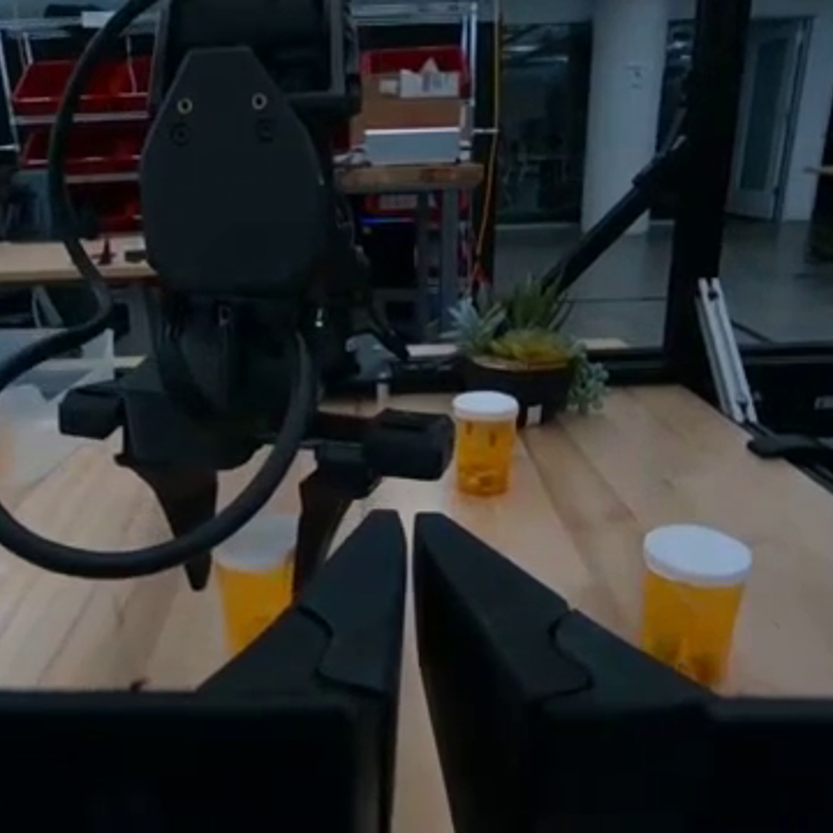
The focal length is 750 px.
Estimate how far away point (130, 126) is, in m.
3.468
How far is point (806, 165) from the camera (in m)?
4.646
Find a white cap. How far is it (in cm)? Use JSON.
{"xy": [697, 556], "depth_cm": 33.7}
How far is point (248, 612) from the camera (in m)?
0.359
